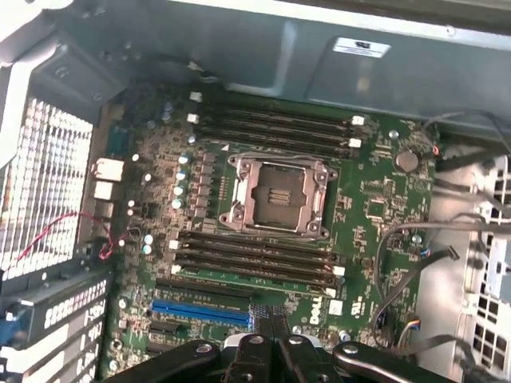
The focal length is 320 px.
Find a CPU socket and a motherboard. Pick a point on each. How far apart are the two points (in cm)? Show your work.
CPU socket: pixel (279, 191), depth ≈ 29.5 cm
Motherboard: pixel (261, 201), depth ≈ 29.4 cm
Gap in the image plane ≈ 1.9 cm
Depth gap = 29.5 - 29.4 = 0.1 cm
Total distance = √(gap in the image plane² + depth gap²) = √(1.9² + 0.1²) = 1.9 cm
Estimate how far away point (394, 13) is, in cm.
14.9
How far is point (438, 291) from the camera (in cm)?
31.2
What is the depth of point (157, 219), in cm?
29.7
